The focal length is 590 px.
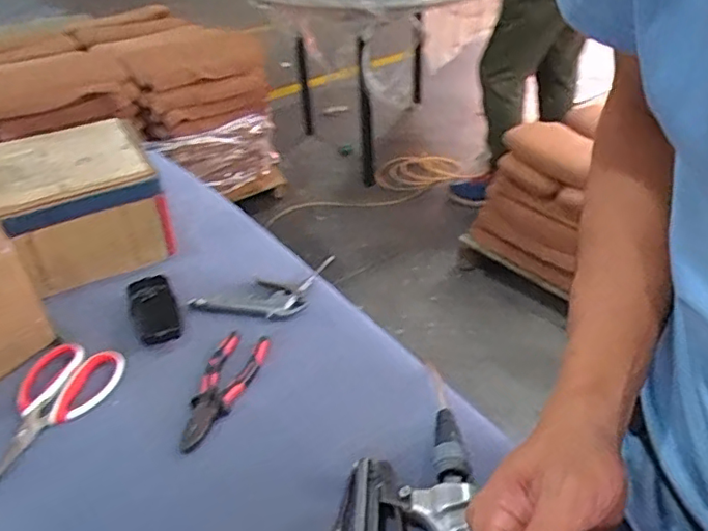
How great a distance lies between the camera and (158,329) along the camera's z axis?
665 millimetres

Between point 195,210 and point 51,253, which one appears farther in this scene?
point 195,210

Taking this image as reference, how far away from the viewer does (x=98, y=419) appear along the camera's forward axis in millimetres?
575

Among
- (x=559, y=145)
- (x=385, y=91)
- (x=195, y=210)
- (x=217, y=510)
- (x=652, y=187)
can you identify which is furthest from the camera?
(x=385, y=91)

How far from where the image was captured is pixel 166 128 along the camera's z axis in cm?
188.8

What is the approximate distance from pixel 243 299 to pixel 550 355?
44.87 inches

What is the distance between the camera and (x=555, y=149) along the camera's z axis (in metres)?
1.734

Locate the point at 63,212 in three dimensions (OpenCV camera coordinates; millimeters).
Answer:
(-354, -65, 704)

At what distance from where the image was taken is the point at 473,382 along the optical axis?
159.6cm

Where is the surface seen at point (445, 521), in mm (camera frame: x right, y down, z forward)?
(71, 198, 461)

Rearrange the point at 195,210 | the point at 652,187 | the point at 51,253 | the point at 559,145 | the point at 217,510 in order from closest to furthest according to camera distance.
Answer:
the point at 652,187 < the point at 217,510 < the point at 51,253 < the point at 195,210 < the point at 559,145

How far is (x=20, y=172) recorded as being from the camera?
75.9 cm

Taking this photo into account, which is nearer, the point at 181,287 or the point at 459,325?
the point at 181,287

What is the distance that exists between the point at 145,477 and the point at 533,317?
1433mm

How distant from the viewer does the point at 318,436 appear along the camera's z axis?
0.562m

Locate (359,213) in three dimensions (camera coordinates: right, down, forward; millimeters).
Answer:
(19, -205, 2307)

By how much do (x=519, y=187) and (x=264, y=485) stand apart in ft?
4.390

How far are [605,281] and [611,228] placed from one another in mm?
34

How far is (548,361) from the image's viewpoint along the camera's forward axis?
5.285 ft

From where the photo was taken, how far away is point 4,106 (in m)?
1.640

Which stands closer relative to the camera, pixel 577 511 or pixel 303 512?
pixel 577 511

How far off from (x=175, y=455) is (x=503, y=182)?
53.30 inches

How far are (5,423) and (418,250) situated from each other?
166.3 centimetres
